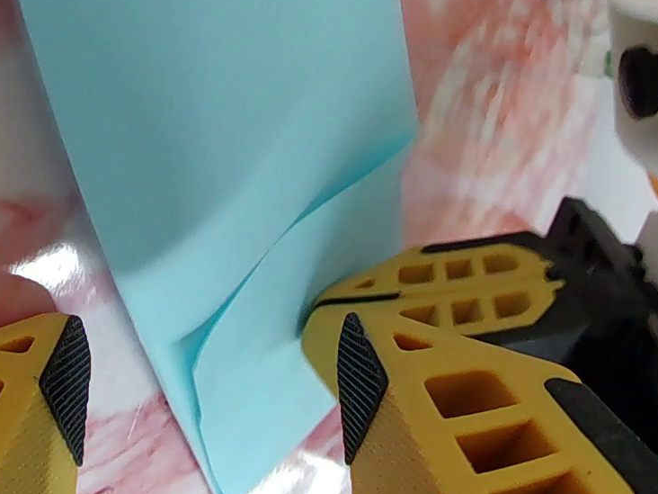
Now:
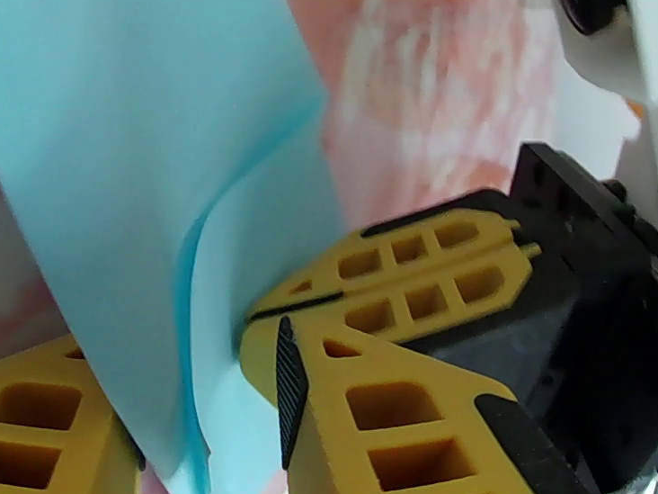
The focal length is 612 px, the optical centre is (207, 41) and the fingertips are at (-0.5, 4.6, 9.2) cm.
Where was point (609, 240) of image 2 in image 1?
[620, 290]
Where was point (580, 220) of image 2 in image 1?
[599, 270]
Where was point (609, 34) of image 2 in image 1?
[652, 121]
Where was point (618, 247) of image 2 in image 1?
[626, 296]
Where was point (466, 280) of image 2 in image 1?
[501, 300]
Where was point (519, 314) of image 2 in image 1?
[538, 332]
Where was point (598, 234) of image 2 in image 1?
[612, 283]
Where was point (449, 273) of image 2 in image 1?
[488, 293]
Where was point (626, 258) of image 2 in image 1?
[630, 307]
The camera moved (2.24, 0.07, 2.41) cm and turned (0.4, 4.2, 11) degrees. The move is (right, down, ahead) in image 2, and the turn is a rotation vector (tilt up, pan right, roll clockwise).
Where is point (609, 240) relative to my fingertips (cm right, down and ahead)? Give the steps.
In image 1: (620, 290)
Lens distortion: too large to triangulate
Depth by eye ≈ 10.2 cm
Right of the camera ≈ 8.6 cm
Down from the camera ≈ 4.2 cm
From the fingertips = (right, down, depth) - fingertips = (8.6, 4.2, 10.2) - (-0.5, 4.6, 9.2) = (9.1, -0.4, 1.0) cm
Between the fingers? no
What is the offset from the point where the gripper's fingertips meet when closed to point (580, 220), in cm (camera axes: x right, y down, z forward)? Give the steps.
In image 1: (599, 270)
Lens distortion: too large to triangulate
Depth by eye ≈ 11.5 cm
Right of the camera ≈ 8.6 cm
Down from the camera ≈ 4.1 cm
From the fingertips = (right, down, depth) - fingertips = (8.6, 4.1, 11.5) - (-0.5, 4.6, 9.2) = (9.1, -0.5, 2.3) cm
Between the fingers? no
